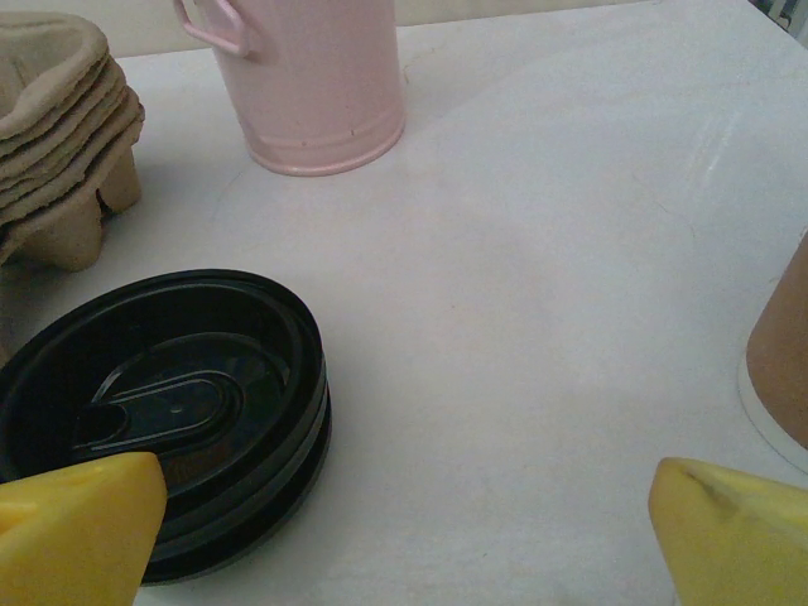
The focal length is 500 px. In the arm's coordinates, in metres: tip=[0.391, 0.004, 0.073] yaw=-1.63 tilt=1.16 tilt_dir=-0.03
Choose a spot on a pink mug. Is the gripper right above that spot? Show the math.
Pink mug: at (322, 82)
Spot straight below the gripper: (423, 557)
Gap right in the image ≈ -0.039 m
Gap up in the image ≈ 0.183 m
Image right, in the arm's axes = (cos(yaw), sin(yaw)) = (cos(-1.63), sin(-1.63)) = (-0.059, -0.998)
Image up, in the arm's axes = (-sin(yaw), cos(yaw)) = (0.998, -0.059)
Move = gap right · image right + gap up · image up = -0.039 · (-0.059, -0.998) + 0.183 · (0.998, -0.059) = (0.185, 0.028) m
Target = tip + move = (0.391, 0.004) + (0.185, 0.028) = (0.576, 0.032) m
Length of the move = √(0.185² + 0.028²) = 0.187 m
Lined up (within 0.02 m)? 0.187 ≥ 0.02, so no
